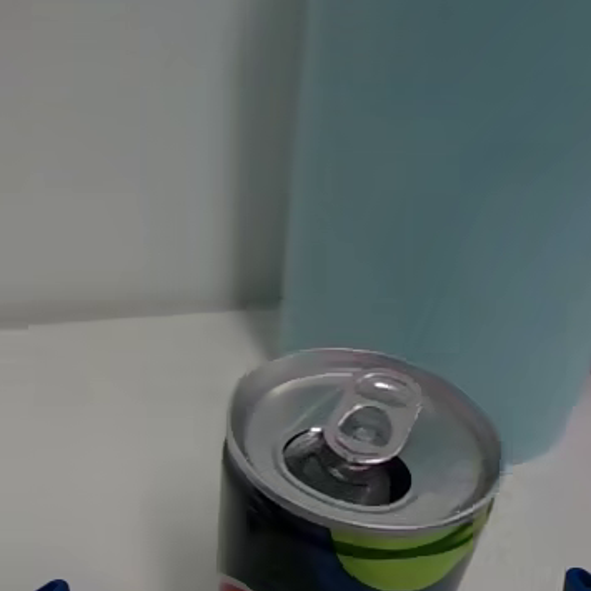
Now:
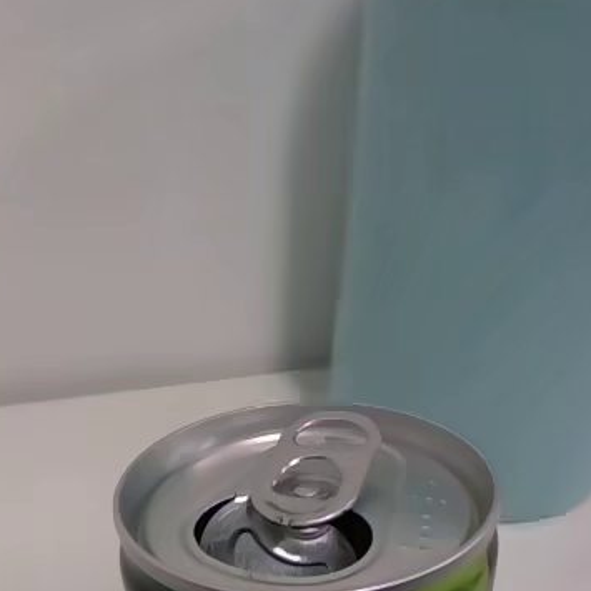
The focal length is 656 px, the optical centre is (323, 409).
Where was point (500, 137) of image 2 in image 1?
[454, 27]
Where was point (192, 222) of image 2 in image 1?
[130, 138]
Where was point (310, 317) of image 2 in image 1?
[261, 251]
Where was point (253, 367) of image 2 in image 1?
[201, 304]
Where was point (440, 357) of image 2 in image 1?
[389, 282]
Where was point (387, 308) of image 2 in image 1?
[334, 230]
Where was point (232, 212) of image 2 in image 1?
[174, 129]
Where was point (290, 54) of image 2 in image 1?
out of view
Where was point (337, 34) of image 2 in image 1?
out of view
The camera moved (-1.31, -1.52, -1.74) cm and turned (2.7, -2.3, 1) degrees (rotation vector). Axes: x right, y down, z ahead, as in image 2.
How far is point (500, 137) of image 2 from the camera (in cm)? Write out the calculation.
Match in image 1: (454, 27)
Lens distortion: small
Corrected for the turn = (454, 27) rotated by (-2.7, 2.3, -1) degrees = (472, 62)
Shift in y = 62 - 137 = -75 px
Pixels from centre = 62 - 409 = -347 px
Depth = (focal length * move down - pixels from centre * move ahead) / shift = (656 * (-1.52) - (-347) * (-1.74)) / (-75) = (-997.12 - 603.78) / (-75) = -1600.9 / (-75) = 21.3 cm
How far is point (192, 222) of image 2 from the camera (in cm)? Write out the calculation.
Match in image 1: (130, 138)
Lens distortion: small
Corrected for the turn = (130, 138) rotated by (-2.7, 2.3, -1) degrees = (157, 179)
Shift in y = 179 - 222 = -43 px
Pixels from centre = 179 - 409 = -230 px
Depth = (focal length * move down - pixels from centre * move ahead) / shift = (656 * (-1.52) - (-230) * (-1.74)) / (-43) = (-997.12 - 400.2) / (-43) = -1397.32 / (-43) = 32.5 cm
